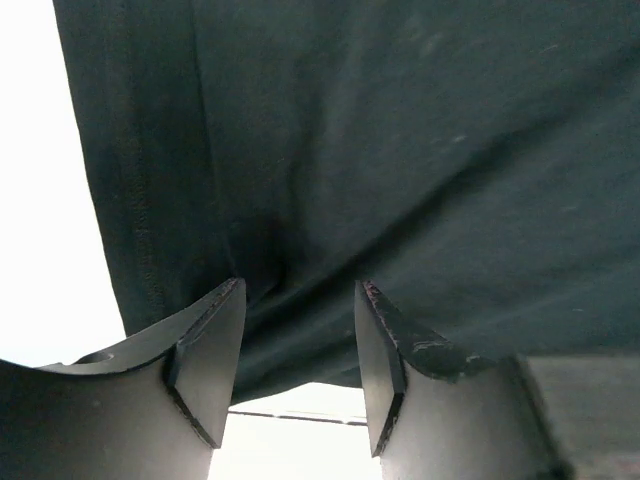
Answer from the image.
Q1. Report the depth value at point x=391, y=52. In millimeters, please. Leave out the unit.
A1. 138

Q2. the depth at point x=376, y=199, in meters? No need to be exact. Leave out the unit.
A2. 0.17

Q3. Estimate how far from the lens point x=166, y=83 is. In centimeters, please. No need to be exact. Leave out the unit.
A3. 13

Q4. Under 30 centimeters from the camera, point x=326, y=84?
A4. Yep

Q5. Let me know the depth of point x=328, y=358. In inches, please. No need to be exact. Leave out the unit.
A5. 9

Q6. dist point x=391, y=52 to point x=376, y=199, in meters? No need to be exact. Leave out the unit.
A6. 0.06

